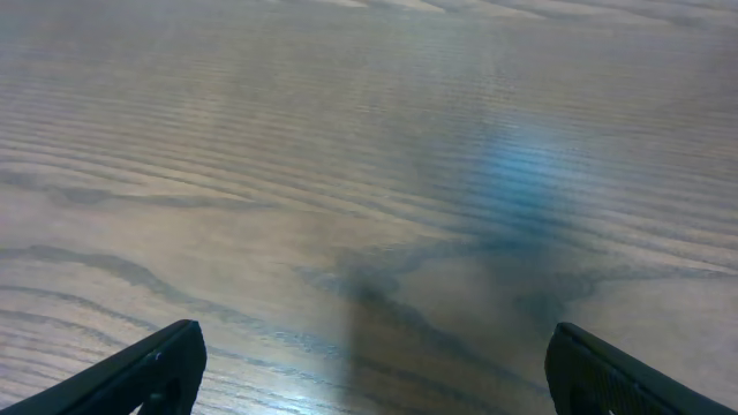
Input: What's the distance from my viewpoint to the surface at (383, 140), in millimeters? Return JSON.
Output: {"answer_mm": 238}
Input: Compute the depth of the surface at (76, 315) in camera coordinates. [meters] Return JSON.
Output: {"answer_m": 0.204}
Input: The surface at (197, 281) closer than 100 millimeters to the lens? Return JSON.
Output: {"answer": false}
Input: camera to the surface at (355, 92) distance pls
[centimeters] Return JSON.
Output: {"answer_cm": 25.5}
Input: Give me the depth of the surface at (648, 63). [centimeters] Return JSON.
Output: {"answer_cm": 24.7}
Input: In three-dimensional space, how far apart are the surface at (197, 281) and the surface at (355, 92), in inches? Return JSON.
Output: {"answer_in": 6.1}
